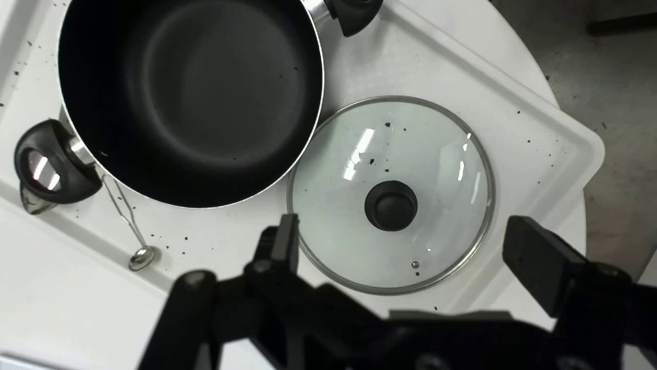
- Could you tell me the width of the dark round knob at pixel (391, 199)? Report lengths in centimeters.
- Probably around 6.2 centimeters.
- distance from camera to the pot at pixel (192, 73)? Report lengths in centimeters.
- Roughly 45.4 centimeters from the viewpoint.
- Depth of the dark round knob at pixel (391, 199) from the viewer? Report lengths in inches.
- That's 17.8 inches.
